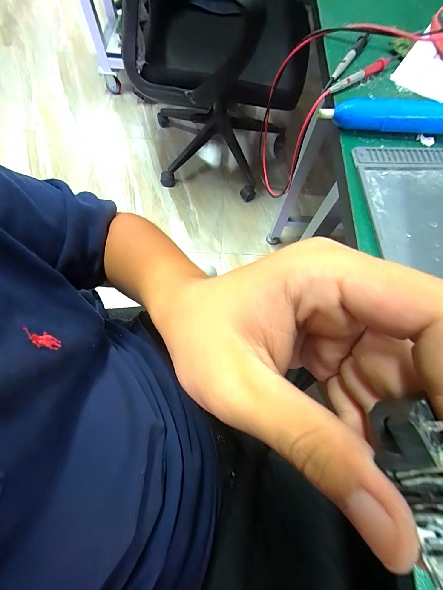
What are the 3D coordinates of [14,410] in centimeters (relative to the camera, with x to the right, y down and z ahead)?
(-13.2, 7.4, 16.8)

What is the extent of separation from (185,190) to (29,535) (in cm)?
120.9

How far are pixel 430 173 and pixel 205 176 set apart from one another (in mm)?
1126

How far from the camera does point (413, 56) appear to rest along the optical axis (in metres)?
0.338

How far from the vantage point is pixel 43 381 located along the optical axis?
189 mm

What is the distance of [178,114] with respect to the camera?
4.045 feet

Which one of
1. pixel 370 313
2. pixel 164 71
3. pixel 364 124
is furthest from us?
pixel 164 71

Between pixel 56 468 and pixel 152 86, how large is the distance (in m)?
0.982

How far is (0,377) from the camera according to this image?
16.2 cm

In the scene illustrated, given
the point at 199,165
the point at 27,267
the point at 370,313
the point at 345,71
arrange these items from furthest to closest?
the point at 199,165 → the point at 345,71 → the point at 27,267 → the point at 370,313

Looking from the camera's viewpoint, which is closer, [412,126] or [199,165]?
[412,126]

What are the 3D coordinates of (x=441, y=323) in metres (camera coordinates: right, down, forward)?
(0.054, 0.007, 0.065)

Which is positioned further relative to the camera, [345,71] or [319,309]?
[345,71]

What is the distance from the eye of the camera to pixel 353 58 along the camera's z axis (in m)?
0.331

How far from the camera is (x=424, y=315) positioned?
0.067 metres

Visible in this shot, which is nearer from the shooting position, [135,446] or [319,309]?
[319,309]

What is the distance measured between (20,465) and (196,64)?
0.974 m

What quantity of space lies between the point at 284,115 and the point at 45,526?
1376 millimetres

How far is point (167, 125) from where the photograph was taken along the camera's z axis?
1359 millimetres

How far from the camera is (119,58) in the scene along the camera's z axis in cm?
124.8

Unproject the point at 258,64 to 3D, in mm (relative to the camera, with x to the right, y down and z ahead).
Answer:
(99, -612, 697)

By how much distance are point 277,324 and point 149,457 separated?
23.0 cm

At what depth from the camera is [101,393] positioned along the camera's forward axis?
0.254m
